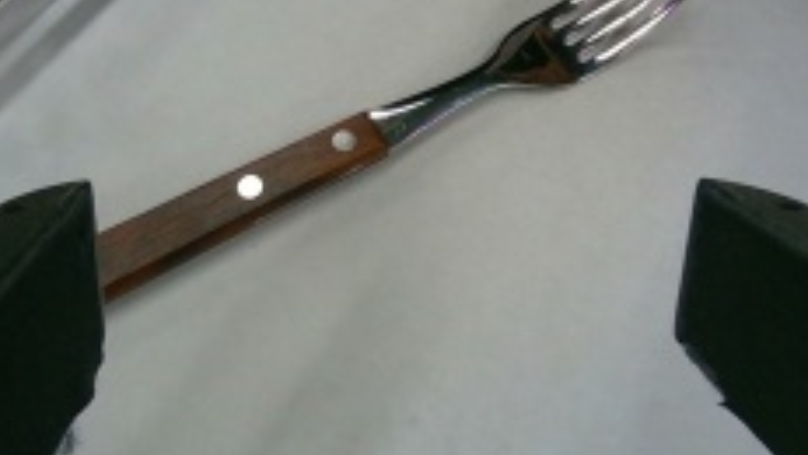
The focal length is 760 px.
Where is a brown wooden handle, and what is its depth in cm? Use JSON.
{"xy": [201, 218], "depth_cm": 18.3}
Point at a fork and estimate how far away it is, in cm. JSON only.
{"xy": [561, 47], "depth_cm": 21.8}
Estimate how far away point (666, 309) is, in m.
0.191
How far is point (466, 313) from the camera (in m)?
0.188
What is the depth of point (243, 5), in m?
0.222
